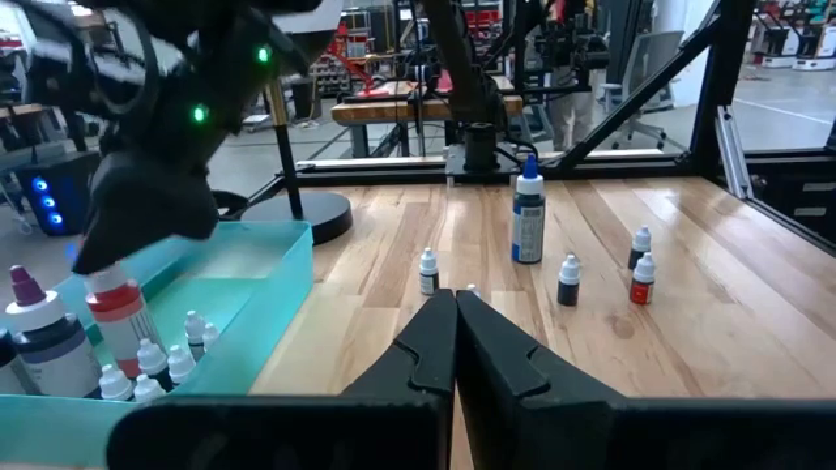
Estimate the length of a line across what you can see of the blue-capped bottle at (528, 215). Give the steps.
Physical size ≈ 11.9 cm
Edge pixels: (527, 263), (531, 155)
Apparent size = √((531 - 527)² + (263 - 155)²) = 108 px
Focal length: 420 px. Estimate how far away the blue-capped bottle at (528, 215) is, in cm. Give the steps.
Distance = focal length × physical size / apparent size = 420 × 11.9 / 108 = 46.3 cm
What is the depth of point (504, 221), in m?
0.58
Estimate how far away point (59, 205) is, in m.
2.74
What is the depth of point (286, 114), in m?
0.55
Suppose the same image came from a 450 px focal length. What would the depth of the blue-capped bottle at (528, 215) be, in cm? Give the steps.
Distance = focal length × physical size / apparent size = 450 × 11.9 / 108 = 49.6 cm
